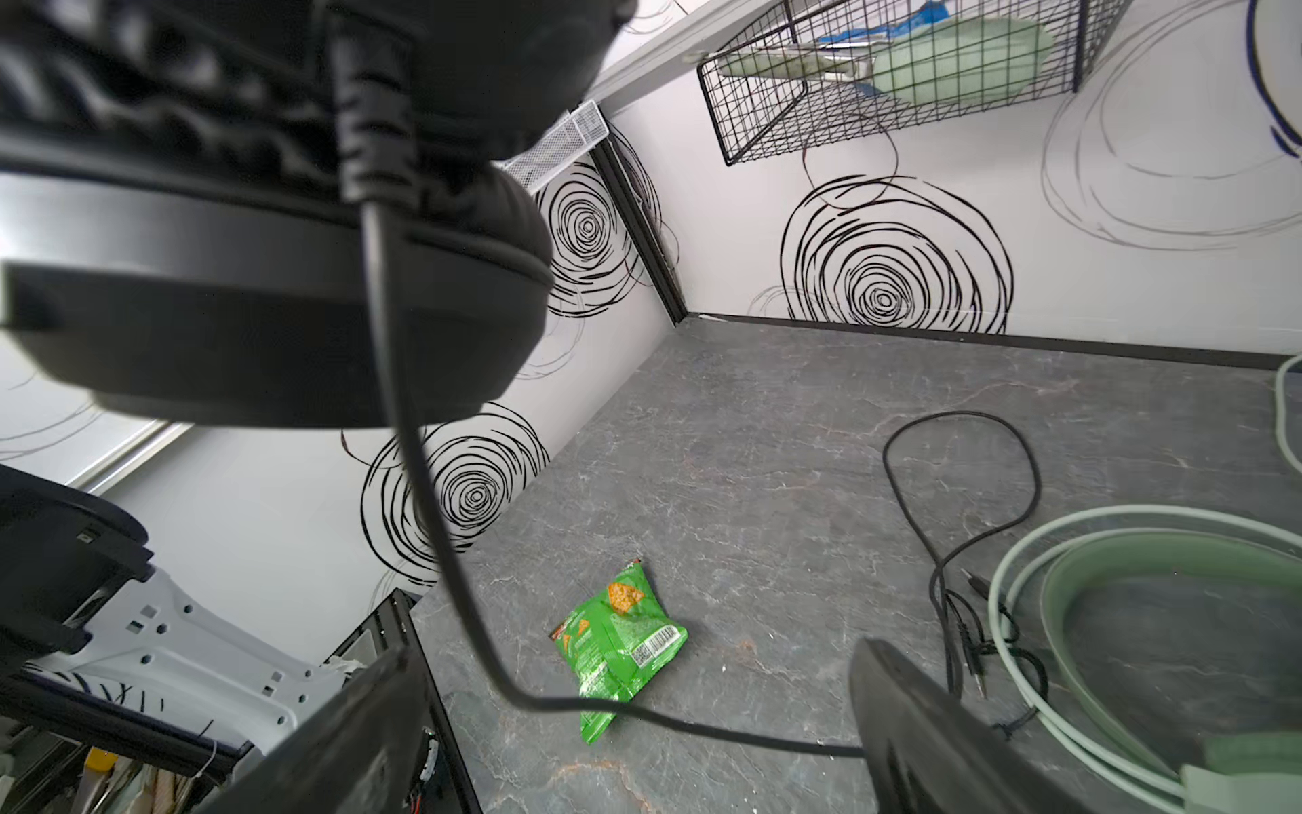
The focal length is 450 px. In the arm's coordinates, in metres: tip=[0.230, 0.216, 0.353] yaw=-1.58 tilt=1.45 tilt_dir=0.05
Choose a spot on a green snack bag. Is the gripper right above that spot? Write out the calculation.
Green snack bag: pixel (617, 640)
Spot straight below the gripper: below the picture
Gap right in the picture ≈ -0.160 m
Gap up in the picture ≈ 0.197 m
Picture right, in the arm's axes = (cos(yaw), sin(yaw)) = (cos(-1.58), sin(-1.58)) = (-0.009, -1.000)
Picture up, in the arm's axes = (-sin(yaw), cos(yaw)) = (1.000, -0.009)
Move = gap right × picture right + gap up × picture up = -0.160 × (-0.009, -1.000) + 0.197 × (1.000, -0.009) = (0.198, 0.158) m
Goal = tip + move = (0.230, 0.216) + (0.198, 0.158) = (0.428, 0.374) m
Distance to move = √(0.198² + 0.158²) = 0.253 m
Lined up (within 0.02 m)? 0.253 ≥ 0.02, so no
